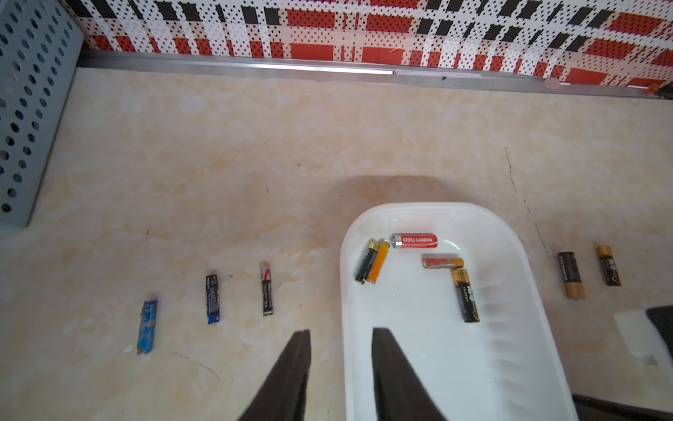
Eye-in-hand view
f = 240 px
- Can you confirm the jaws are lined up with the black-green battery at pixel (365, 264) to within 3 cm?
- No
- How far ahead along the tool axis is the black-gold battery at pixel (465, 297) from the TCP?
- Around 11.6 cm
- The red battery at pixel (415, 241): nearer than 40 cm to the end effector's fingertips?
- Yes
- Lateral offset direction of the orange-red battery at pixel (442, 262) relative to the TCP: left or right?
- Right
